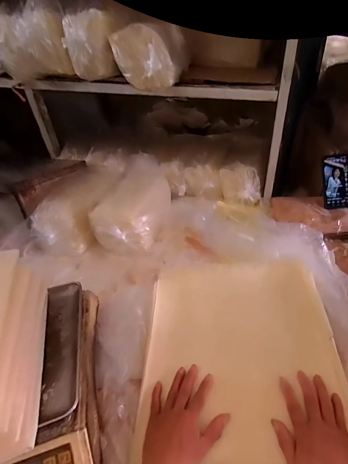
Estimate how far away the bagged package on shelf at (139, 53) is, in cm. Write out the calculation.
Edges: (129, 25), (156, 90)
Real span ≈ 16.7 cm
Span in the image = sqrt((156 - 129)^2 + (90 - 25)^2) = 70 px
Focal length ≈ 270 px
Distance = focal length * real span / span in the image = 270 * 16.7 / 70 = 64.4 cm
